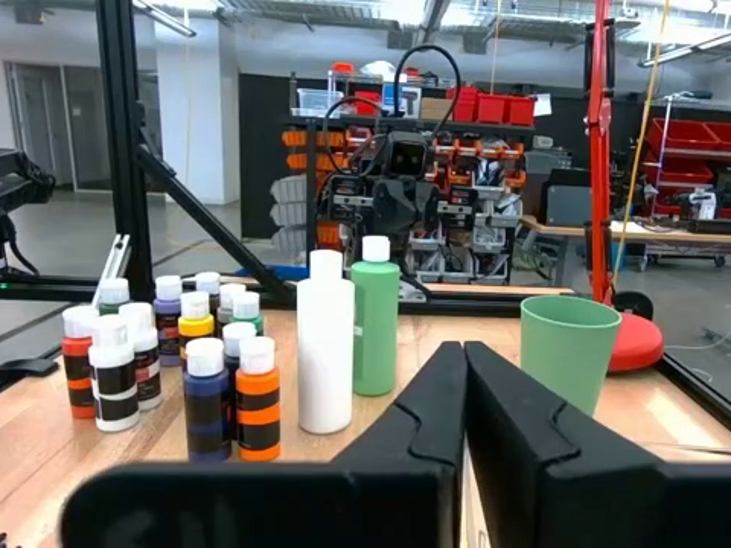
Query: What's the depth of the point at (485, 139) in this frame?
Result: Approx. 224.7 centimeters.
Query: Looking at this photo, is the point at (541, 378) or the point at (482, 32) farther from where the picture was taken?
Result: The point at (482, 32).
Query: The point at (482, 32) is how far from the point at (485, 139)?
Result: Approx. 316.9 centimeters.
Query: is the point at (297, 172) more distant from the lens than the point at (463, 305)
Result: Yes.
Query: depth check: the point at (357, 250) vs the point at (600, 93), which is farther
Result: The point at (357, 250).
